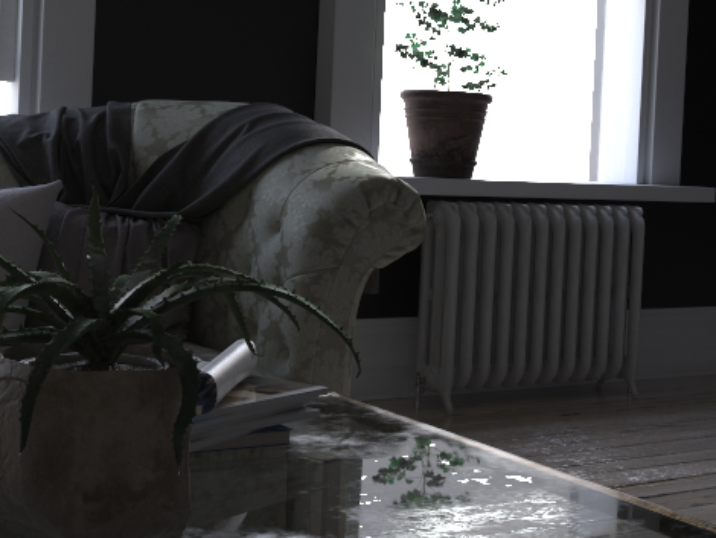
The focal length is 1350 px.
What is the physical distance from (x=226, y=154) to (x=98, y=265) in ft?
7.95

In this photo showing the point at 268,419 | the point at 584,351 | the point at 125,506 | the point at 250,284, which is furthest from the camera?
the point at 584,351

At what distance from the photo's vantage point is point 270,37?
5172mm

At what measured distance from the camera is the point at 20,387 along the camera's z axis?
1495mm

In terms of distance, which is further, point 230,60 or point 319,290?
point 230,60

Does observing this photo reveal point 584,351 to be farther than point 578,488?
Yes

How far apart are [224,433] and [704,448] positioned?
3.22 meters

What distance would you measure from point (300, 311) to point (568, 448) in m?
1.59

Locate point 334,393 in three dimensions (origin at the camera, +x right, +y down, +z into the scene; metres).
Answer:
(-0.04, 0.22, 2.46)

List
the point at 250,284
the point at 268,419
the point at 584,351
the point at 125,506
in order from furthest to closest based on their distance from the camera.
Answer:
the point at 584,351, the point at 268,419, the point at 250,284, the point at 125,506

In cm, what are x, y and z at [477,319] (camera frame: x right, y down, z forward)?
(48, 20, 542)

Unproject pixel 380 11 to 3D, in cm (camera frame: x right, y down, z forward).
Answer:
(9, -101, 527)

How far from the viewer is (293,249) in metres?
3.53

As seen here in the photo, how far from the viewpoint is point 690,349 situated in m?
6.40

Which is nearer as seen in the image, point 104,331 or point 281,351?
point 104,331

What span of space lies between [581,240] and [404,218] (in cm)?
213

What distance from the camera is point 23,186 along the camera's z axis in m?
4.01

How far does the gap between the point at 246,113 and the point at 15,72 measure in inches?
41.4

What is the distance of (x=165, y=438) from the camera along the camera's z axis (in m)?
1.51

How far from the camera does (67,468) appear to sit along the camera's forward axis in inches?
58.0

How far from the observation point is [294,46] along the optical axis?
5.23 metres

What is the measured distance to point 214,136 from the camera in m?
4.00

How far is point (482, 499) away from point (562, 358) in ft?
13.4
